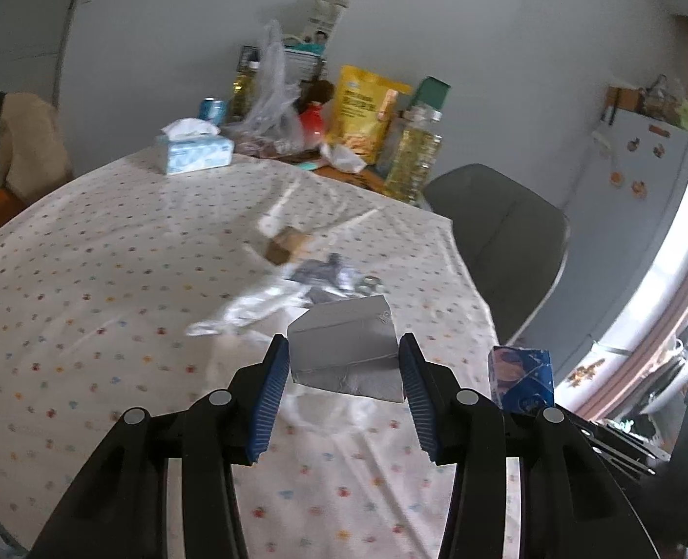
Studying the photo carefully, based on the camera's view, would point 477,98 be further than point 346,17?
Yes

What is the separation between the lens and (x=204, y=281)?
27.7cm

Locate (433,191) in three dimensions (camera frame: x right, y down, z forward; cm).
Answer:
(26.6, -25.9, 83.4)

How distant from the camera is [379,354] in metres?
0.118

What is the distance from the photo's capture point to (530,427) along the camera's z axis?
64 millimetres

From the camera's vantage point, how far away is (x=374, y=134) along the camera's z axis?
0.811 meters

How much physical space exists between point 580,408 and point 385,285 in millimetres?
1458

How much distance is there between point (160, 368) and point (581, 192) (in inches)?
56.36

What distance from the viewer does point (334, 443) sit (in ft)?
0.632

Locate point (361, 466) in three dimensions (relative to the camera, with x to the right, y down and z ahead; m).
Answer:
(0.012, 0.132, 0.182)

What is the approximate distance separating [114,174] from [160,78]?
87.4 centimetres

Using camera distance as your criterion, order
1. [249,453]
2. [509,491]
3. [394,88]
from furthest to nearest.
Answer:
[394,88] > [509,491] > [249,453]

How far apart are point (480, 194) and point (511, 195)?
101 millimetres

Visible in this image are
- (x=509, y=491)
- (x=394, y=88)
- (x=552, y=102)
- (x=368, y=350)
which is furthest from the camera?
(x=552, y=102)

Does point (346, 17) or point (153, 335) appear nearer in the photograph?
point (153, 335)

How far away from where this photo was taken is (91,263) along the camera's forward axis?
0.766ft

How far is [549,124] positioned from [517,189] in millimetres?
460

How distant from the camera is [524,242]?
705 mm

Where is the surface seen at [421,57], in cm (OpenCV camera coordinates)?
(27.2, -76.9, 81.0)

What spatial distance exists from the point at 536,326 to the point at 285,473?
4.265 feet

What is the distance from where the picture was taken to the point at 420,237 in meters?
0.544

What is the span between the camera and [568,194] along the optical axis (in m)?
1.005

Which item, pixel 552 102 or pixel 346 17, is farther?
pixel 552 102
